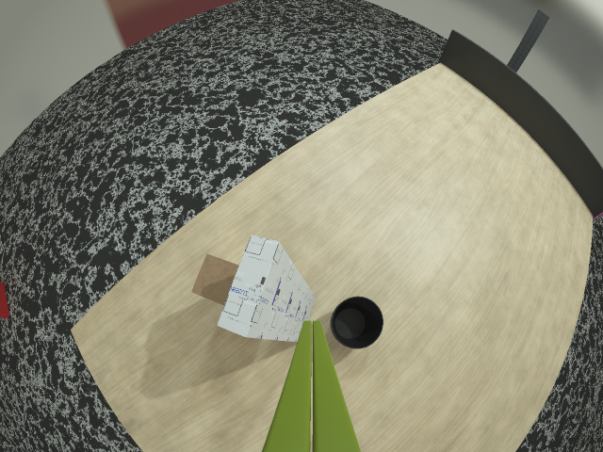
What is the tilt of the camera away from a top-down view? 23 degrees.
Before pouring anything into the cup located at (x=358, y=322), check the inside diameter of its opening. 80 mm.
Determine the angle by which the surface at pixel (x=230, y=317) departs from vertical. 78 degrees.
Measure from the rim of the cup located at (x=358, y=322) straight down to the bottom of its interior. 55 mm.
